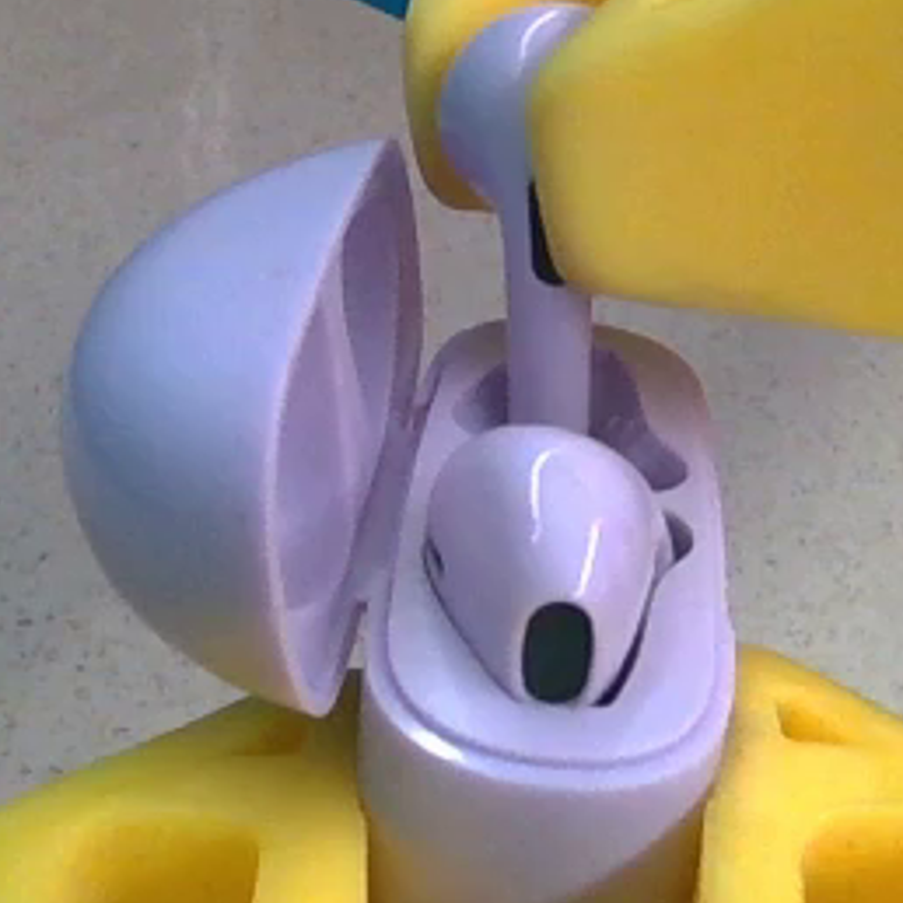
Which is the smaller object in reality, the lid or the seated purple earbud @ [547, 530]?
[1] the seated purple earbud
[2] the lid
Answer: 1
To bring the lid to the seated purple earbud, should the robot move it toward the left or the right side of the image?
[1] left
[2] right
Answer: 2
